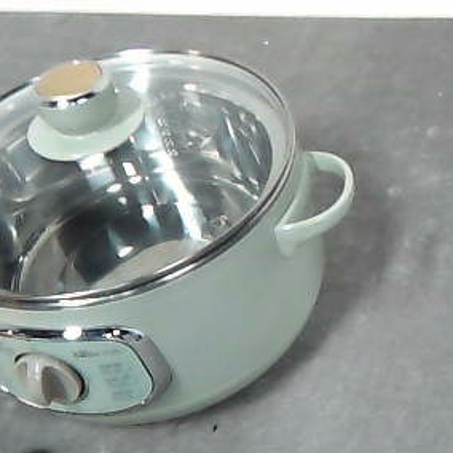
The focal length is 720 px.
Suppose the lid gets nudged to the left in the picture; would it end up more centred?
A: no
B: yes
A
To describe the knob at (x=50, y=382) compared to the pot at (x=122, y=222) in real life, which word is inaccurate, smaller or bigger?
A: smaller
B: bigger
B
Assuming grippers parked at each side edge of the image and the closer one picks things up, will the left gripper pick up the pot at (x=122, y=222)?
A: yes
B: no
A
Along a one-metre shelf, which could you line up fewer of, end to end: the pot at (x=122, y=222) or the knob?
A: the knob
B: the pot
B
